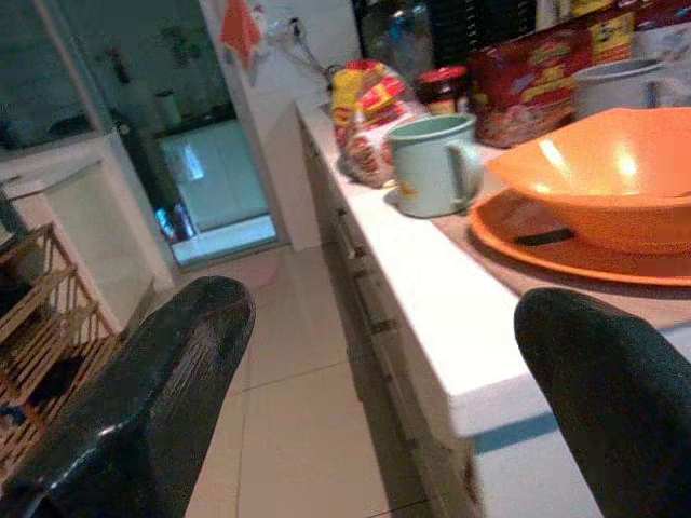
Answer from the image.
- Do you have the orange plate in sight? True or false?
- true
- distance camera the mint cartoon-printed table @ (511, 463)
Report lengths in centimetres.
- This photo doesn't show any mint cartoon-printed table.
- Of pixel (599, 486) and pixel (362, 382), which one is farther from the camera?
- Pixel (362, 382) lies farther out.
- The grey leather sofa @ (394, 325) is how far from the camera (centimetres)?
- No grey leather sofa in view, so I can't say.
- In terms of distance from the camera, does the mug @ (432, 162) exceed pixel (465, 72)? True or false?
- false
